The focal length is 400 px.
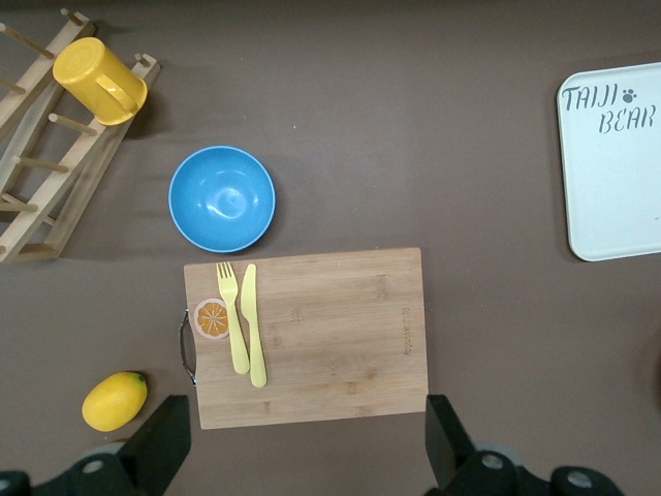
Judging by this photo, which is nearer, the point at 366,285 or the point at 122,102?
the point at 122,102

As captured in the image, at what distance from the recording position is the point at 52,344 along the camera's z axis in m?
0.571

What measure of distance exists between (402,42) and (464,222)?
0.266 m

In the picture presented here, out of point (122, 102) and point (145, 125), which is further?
point (145, 125)

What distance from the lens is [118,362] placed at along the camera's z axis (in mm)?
575

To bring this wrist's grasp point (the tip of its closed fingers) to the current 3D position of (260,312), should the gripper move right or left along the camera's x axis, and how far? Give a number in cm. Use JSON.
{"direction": "left", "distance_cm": 9.2}

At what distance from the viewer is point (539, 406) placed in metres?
0.595

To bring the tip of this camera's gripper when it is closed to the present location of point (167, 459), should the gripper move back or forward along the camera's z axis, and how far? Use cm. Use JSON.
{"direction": "back", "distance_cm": 3.3}

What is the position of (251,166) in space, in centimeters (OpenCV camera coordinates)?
(-10.8, -11.3, 52.8)

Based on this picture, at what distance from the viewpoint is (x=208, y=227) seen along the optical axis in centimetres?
54.3

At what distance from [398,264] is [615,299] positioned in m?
0.331

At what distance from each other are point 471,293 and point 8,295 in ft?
2.173

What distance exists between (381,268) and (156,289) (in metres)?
0.321

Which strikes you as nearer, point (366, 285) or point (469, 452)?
point (469, 452)

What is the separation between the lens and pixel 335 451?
1.949ft

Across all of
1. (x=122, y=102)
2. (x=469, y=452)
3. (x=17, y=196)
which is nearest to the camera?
(x=469, y=452)

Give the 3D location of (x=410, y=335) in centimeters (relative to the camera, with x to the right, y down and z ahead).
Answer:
(10.8, 11.7, 56.5)

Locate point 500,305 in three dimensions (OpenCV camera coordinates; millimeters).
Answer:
(243, 77, 582)

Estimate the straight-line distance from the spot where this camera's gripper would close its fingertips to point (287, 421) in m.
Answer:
0.448

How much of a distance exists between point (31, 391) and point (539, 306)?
75.0cm

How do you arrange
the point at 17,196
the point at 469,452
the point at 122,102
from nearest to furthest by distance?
the point at 469,452 → the point at 122,102 → the point at 17,196

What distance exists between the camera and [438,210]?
57.0 cm

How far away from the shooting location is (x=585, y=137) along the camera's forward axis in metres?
0.566

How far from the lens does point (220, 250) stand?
0.519 m

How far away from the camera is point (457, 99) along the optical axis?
0.560 m

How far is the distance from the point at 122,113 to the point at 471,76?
462mm

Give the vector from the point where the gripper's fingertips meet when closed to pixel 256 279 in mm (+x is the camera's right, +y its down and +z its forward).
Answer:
(-97, -25, 394)
